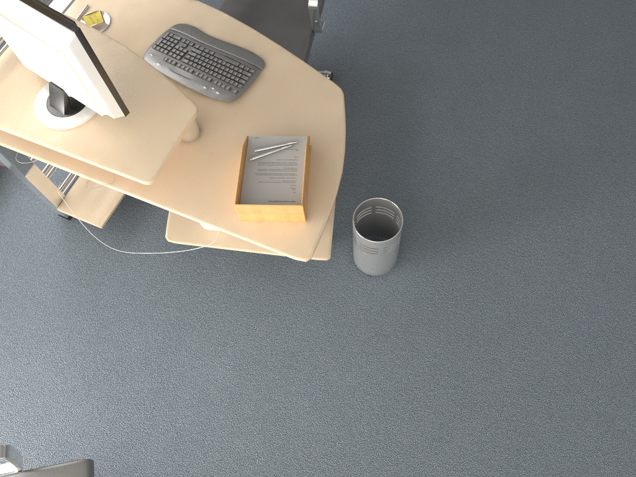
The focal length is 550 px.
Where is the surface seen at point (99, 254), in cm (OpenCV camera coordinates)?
(-107, 8, 270)

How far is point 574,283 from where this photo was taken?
2.48m

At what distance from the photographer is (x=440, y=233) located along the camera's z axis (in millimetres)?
2627

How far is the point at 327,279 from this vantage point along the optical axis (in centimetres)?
256

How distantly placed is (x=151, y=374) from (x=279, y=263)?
0.76 meters

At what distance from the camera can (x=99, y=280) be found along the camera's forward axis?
8.66 feet

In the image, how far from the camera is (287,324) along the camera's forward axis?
249 cm

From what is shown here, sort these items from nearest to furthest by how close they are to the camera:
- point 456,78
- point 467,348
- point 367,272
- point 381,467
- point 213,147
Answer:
point 213,147 < point 381,467 < point 467,348 < point 367,272 < point 456,78

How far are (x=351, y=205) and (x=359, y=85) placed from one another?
2.49 ft

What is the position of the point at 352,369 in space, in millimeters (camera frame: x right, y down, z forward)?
(149, 565, 2380)

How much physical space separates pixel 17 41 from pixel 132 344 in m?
1.33

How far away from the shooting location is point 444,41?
10.3ft

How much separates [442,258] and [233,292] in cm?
99

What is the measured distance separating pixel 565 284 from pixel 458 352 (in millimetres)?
593

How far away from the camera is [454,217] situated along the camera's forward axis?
105 inches

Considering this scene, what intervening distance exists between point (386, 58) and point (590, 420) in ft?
6.85

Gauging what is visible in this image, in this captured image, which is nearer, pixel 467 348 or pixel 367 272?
pixel 467 348

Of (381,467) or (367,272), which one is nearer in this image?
(381,467)

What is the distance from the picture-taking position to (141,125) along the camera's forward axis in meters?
1.90

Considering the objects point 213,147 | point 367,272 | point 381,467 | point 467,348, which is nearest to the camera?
point 213,147

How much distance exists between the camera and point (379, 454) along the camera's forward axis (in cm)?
223

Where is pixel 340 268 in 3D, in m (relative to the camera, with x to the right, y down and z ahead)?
(0.11, 0.14, 2.59)

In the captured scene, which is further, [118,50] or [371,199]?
[371,199]
